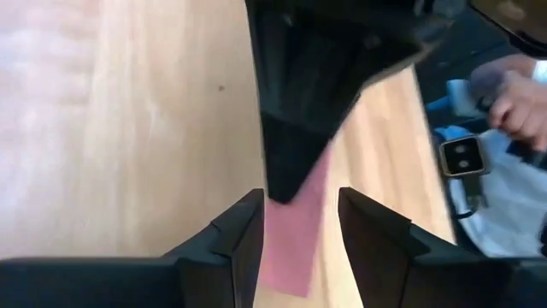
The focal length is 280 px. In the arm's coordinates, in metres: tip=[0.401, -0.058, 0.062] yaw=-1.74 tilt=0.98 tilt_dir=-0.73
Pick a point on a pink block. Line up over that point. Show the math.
Pink block: pixel (293, 219)
Spot straight below the gripper: (295, 207)
Gap right in the picture ≈ 0.001 m
Gap up in the picture ≈ -0.005 m
Picture right, in the arm's axes = (cos(yaw), sin(yaw)) = (cos(-1.74), sin(-1.74)) = (-0.168, -0.986)
Picture up, in the arm's axes = (-sin(yaw), cos(yaw)) = (0.986, -0.168)
Move = gap right × picture right + gap up × picture up = 0.001 × (-0.168, -0.986) + (-0.005) × (0.986, -0.168) = (-0.005, 0.000) m
New position = tip + move = (0.401, -0.058) + (-0.005, 0.000) = (0.396, -0.058) m
Length of the move = √((-0.005)² + 0.000²) = 0.005 m
Lined up already (within 0.02 m)? 0.005 < 0.02, so yes
